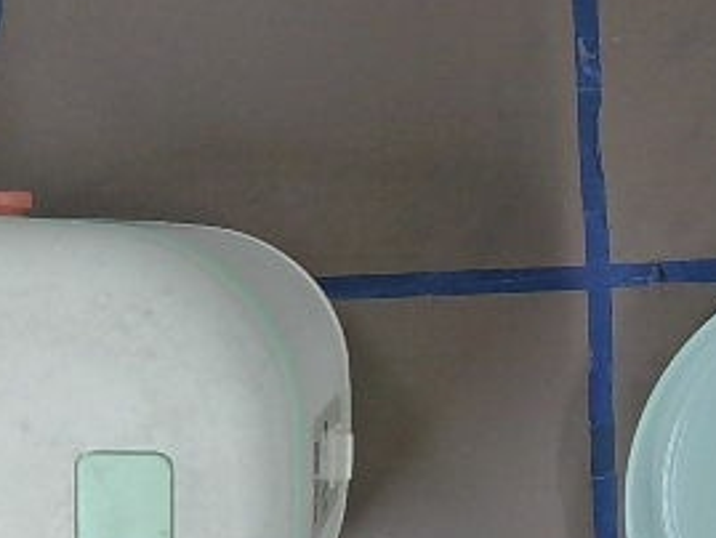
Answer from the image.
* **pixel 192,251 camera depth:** 376 mm
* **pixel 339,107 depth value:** 520 mm
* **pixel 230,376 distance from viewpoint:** 350 mm
